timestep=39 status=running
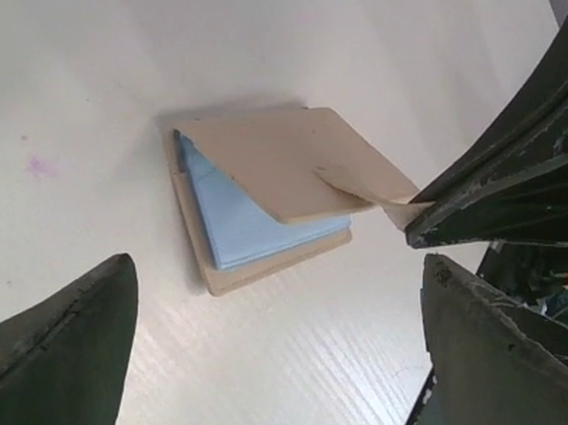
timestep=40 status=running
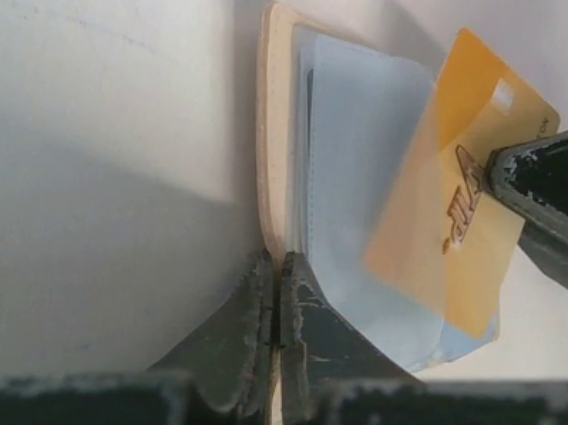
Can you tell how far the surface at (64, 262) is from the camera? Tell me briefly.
11.3 cm or so.

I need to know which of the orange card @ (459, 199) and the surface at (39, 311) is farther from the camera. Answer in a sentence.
It would be the orange card @ (459, 199).

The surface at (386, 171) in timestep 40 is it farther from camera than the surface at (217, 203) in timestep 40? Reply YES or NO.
YES.

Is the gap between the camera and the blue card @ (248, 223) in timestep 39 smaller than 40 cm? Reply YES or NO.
YES.

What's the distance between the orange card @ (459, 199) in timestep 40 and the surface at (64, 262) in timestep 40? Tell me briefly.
Best guess: 12.5 cm.

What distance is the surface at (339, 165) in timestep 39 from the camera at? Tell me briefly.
28.4 cm or so.

